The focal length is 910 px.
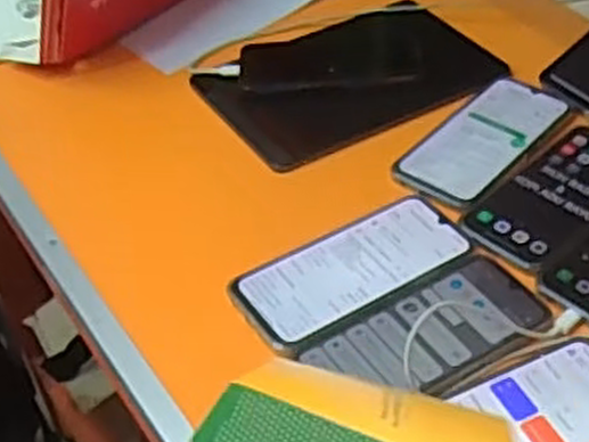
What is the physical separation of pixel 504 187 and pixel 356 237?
13.0cm

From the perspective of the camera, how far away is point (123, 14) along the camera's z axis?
0.90 metres

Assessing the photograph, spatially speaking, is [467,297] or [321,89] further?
[321,89]

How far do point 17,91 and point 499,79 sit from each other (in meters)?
0.43

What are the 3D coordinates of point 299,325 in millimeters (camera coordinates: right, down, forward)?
(4, 71, 621)

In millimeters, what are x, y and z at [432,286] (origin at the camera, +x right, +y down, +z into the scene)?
(98, 46, 638)

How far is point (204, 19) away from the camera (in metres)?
0.96

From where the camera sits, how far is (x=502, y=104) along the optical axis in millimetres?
793

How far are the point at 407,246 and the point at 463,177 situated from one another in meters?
0.09

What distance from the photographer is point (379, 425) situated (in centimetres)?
25.8

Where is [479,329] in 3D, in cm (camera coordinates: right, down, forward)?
(12.4, 7.3, 60.1)

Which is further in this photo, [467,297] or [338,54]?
[338,54]

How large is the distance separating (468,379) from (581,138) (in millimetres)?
270

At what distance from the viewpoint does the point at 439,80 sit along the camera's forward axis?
82.9 cm

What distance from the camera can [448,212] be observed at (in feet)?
2.29

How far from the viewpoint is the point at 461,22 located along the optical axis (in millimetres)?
905

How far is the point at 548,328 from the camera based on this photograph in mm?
603

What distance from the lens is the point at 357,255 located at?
66.7cm

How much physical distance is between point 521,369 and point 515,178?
0.646 feet

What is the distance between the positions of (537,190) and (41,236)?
1.256ft
